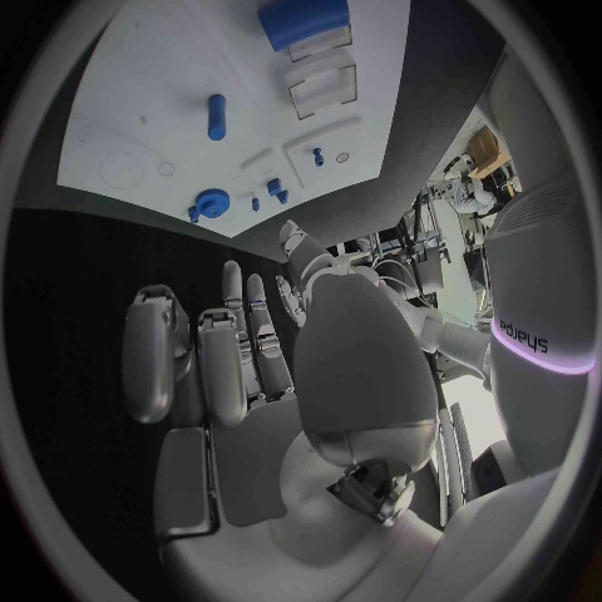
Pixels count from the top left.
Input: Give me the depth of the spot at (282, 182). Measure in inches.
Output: approximately 10.5 inches
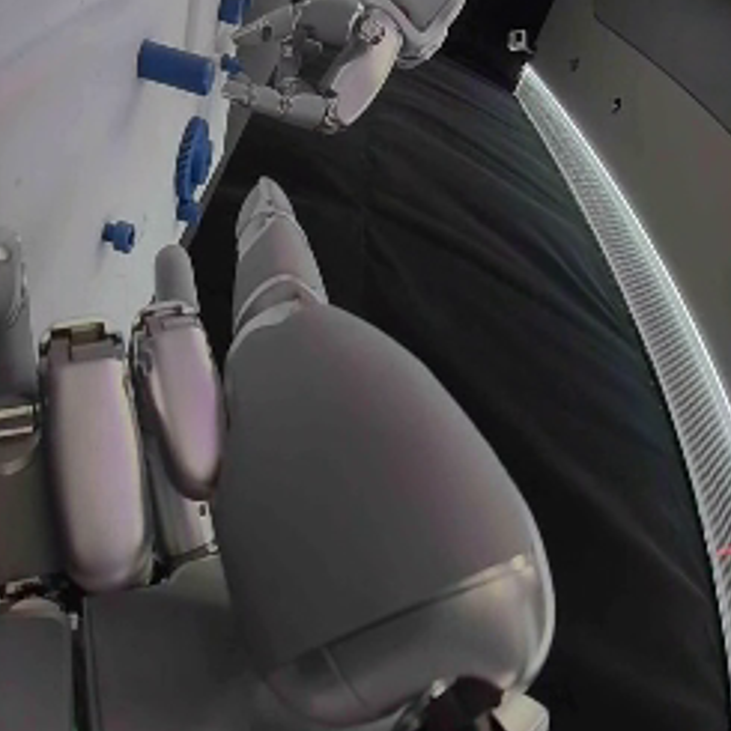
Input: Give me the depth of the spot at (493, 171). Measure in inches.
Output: approximately 75.7 inches
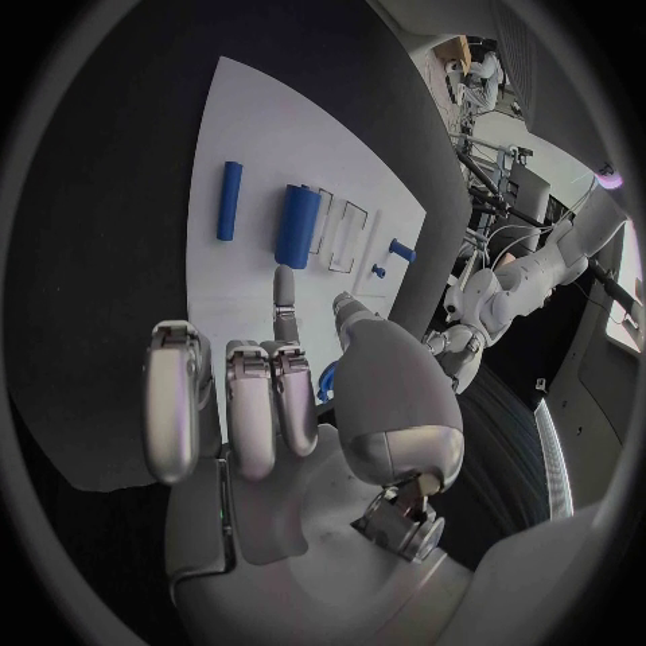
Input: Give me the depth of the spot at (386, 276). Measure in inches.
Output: approximately 12.3 inches
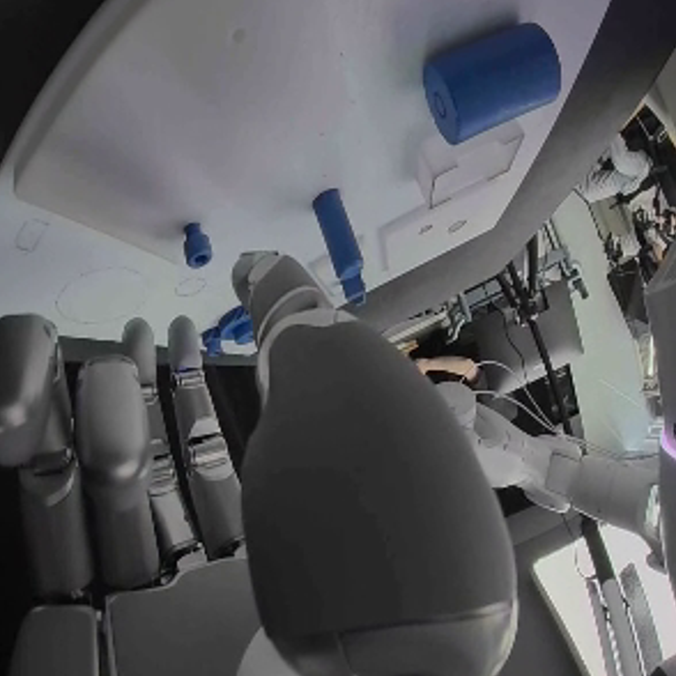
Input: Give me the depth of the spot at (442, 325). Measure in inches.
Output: approximately 72.7 inches
